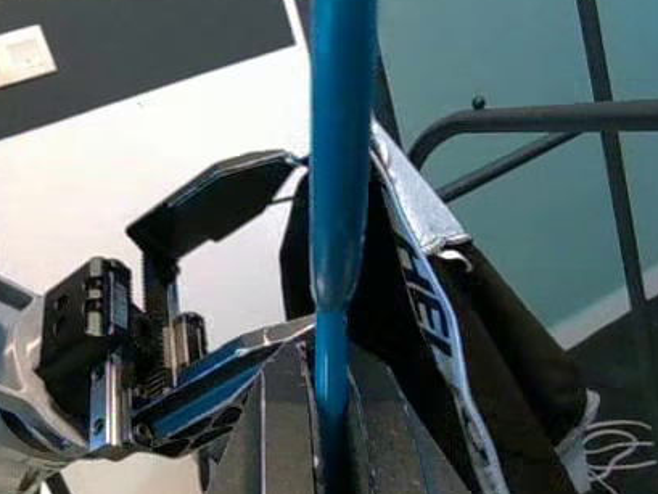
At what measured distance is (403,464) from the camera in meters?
0.075

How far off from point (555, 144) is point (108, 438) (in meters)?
0.506

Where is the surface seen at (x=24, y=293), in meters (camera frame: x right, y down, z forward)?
(-0.119, 0.018, 0.242)

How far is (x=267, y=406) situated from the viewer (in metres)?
0.081

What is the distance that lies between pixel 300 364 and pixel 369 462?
20 millimetres

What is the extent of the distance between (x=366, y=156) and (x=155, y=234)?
0.671ft

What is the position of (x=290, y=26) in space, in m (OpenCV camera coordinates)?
(-0.074, -0.405, 1.204)

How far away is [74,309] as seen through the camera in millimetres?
223

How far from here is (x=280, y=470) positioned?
0.237 ft

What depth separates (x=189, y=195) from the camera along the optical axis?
0.844 feet

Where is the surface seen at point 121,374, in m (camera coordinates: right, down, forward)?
(-0.073, 0.044, 0.219)

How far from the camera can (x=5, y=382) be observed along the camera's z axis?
0.679 feet

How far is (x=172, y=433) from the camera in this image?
0.210 m

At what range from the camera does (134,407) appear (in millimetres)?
219

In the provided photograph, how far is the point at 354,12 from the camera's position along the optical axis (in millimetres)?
68
